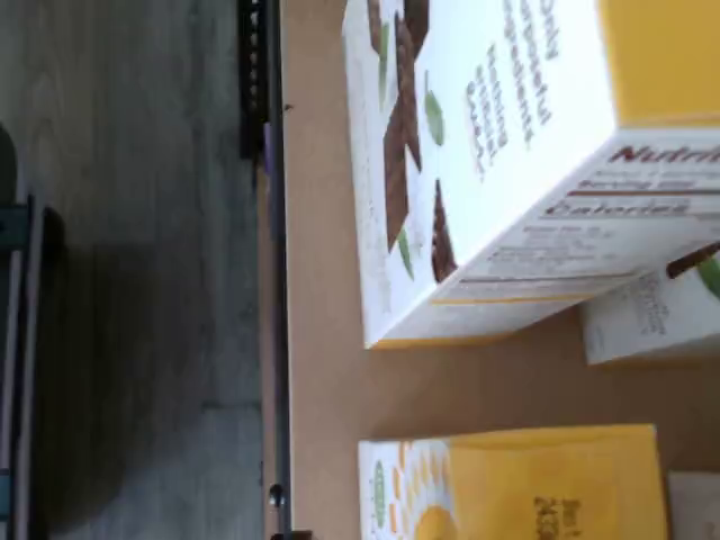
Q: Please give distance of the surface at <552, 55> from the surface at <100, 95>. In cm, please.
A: 106.8 centimeters.
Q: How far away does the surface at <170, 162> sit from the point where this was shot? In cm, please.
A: 103.2 centimeters.
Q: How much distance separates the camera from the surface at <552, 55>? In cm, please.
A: 9.7 centimeters.
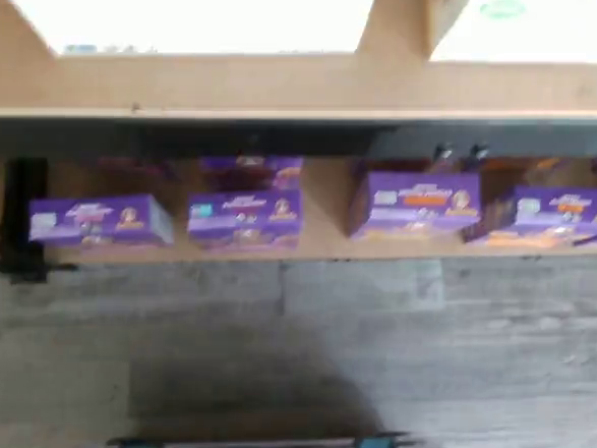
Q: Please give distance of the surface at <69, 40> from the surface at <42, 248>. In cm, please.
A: 71.0 centimeters.
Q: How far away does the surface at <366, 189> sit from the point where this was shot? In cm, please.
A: 76.8 centimeters.
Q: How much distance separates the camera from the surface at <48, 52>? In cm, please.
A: 29.3 centimeters.
